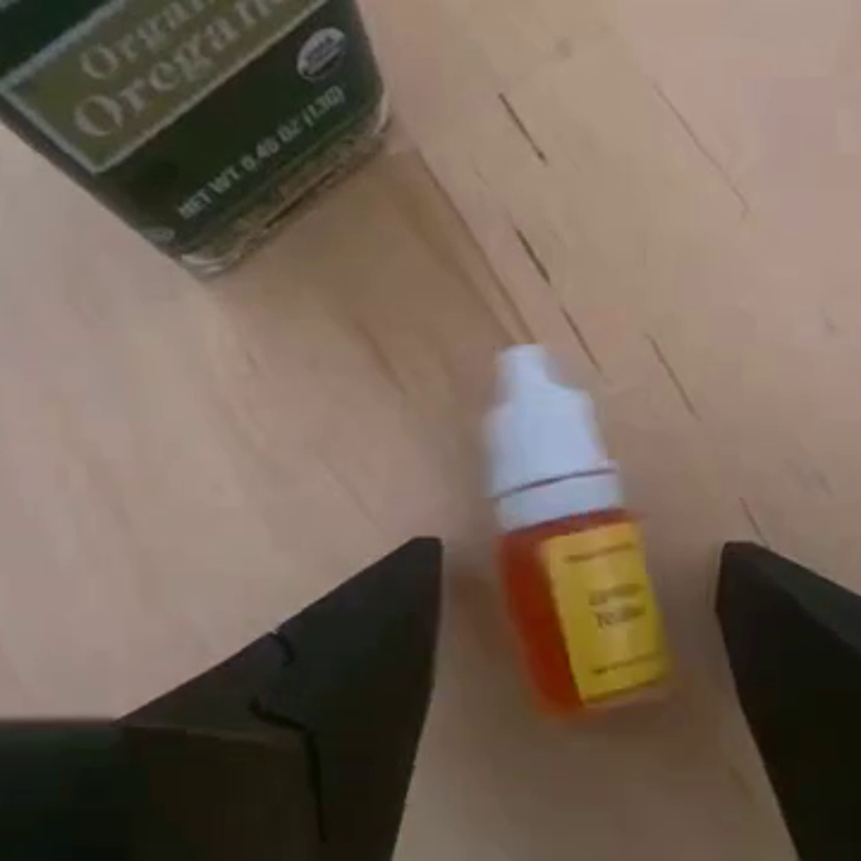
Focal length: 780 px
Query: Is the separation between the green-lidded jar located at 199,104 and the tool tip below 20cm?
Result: Yes
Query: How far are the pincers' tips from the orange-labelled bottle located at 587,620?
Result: Approximately 0.6in
